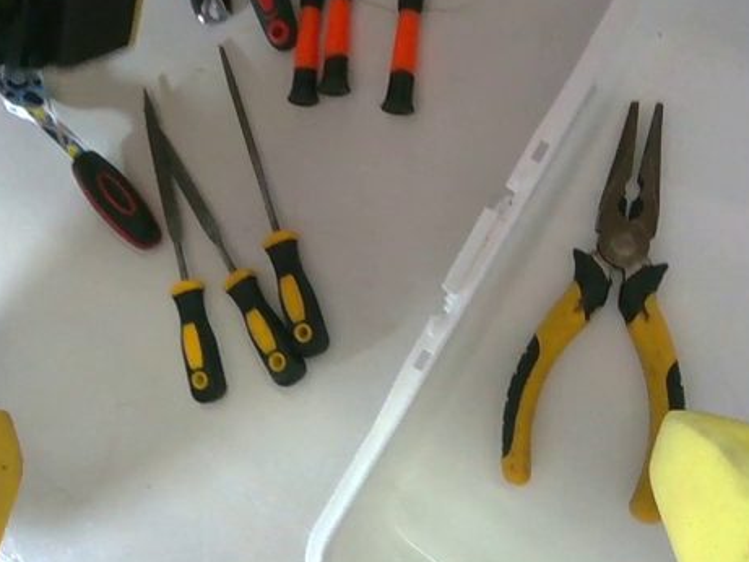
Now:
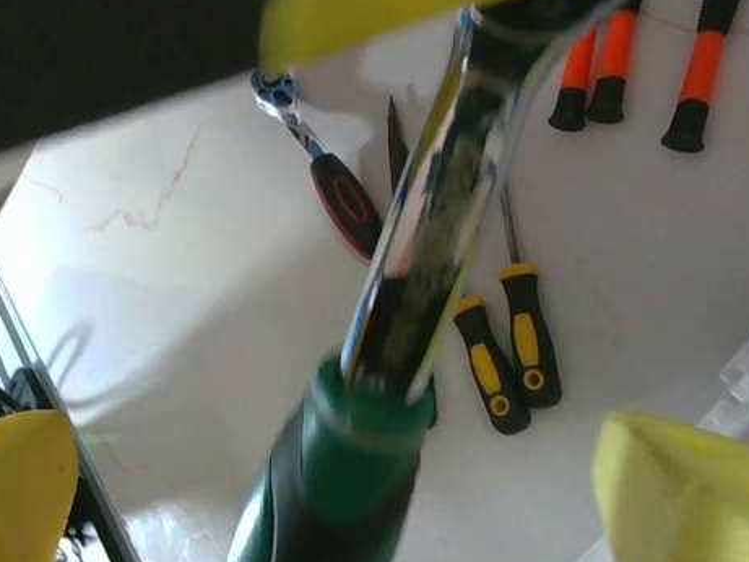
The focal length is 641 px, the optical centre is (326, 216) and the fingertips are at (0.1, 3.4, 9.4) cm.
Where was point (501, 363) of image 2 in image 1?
[274, 323]
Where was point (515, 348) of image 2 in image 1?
[284, 308]
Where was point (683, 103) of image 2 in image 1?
[394, 73]
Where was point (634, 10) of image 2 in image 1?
out of view
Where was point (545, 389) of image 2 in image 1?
[313, 339]
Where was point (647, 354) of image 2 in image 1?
[390, 293]
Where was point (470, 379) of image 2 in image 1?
[249, 343]
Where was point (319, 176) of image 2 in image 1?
[81, 174]
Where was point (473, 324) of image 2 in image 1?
[246, 293]
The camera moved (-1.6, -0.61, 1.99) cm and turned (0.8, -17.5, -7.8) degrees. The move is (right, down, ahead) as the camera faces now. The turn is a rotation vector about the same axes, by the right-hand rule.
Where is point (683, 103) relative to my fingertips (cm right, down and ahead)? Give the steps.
In image 1: (394, 73)
Lens distortion: too large to triangulate
Estimated depth ≈ 25.4 cm
Right of the camera ≈ 14.3 cm
Down from the camera ≈ -4.5 cm
From the fingertips = (right, down, depth) - fingertips = (14.3, -4.5, 25.4) - (0.1, 3.4, 9.4) = (14.2, -7.9, 16.0) cm
Between the fingers? no
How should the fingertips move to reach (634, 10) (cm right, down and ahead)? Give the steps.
In image 1: out of view, so can't triangulate
Estimated depth ≈ 28.0 cm
Right of the camera ≈ 13.6 cm
Down from the camera ≈ -9.1 cm
From the fingertips = (right, down, depth) - fingertips = (13.6, -9.1, 28.0) - (0.1, 3.4, 9.4) = (13.5, -12.5, 18.6) cm
Between the fingers? no
